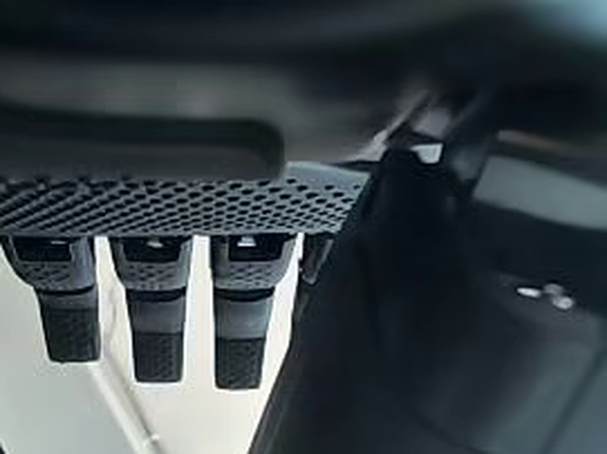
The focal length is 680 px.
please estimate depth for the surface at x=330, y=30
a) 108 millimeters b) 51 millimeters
b
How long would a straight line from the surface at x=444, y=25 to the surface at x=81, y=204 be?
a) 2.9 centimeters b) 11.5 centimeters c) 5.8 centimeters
c
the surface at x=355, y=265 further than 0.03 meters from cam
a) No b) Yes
b
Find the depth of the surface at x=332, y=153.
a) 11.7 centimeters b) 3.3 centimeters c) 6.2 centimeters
c
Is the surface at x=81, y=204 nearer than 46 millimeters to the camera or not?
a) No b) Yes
a
